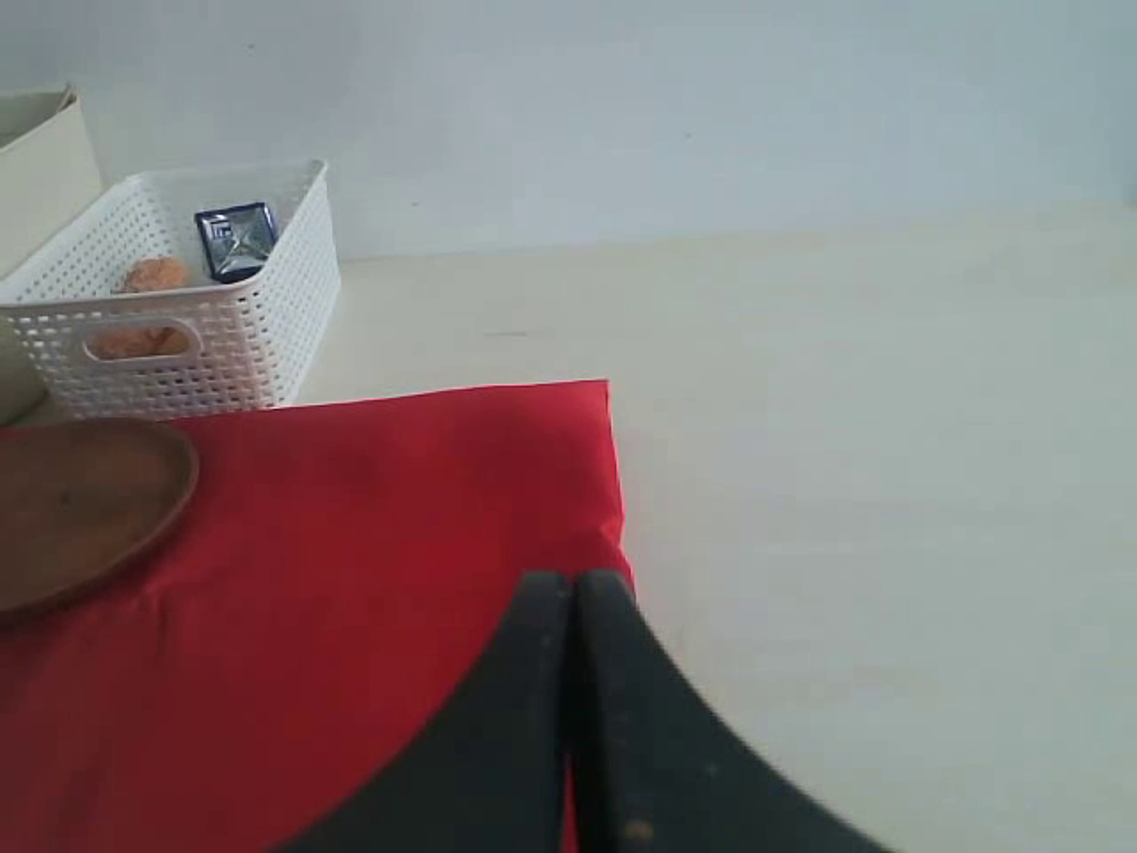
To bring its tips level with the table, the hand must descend 18 cm.
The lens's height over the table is 27 cm.
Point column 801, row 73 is 12 cm above the table.
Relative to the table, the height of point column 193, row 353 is 5 cm.
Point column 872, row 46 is 13 cm above the table.
